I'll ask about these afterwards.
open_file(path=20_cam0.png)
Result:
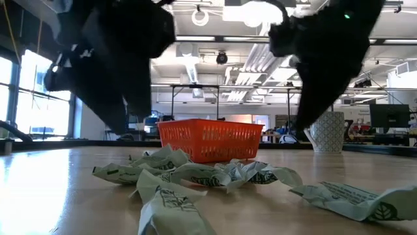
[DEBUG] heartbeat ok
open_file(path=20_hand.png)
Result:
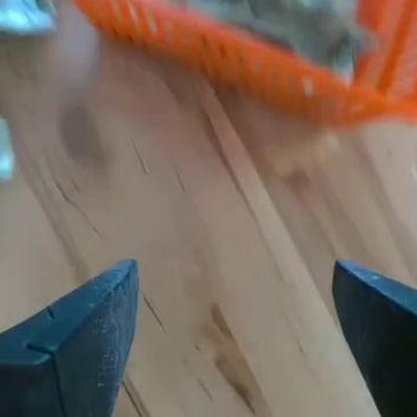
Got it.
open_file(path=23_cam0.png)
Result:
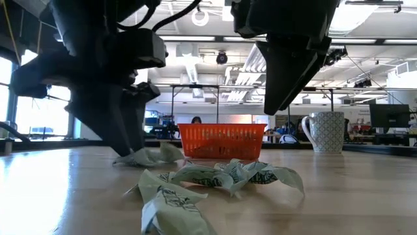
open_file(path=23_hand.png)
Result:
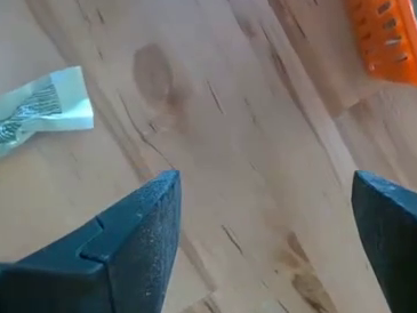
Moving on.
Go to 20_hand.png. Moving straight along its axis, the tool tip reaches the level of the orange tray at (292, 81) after 5.7 centimeters.
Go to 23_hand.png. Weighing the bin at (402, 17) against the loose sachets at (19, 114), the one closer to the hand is the bin.
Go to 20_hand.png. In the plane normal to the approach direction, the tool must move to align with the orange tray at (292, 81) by 2.3 centimeters right and 5.1 centimeters up.
